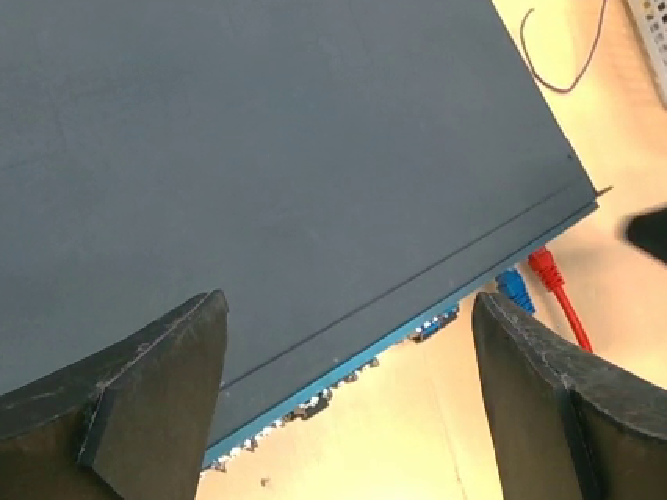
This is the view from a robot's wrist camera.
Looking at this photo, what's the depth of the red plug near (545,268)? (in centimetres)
Maybe 35.6 cm.
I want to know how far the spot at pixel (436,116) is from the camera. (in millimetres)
Around 315 mm.
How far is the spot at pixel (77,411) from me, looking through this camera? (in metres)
I'd say 0.082 m.
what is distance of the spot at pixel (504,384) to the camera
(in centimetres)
It's 11.9 cm away.
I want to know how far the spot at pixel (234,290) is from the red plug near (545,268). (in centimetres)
Around 20.1 cm.
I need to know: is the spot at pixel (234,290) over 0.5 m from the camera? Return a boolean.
False
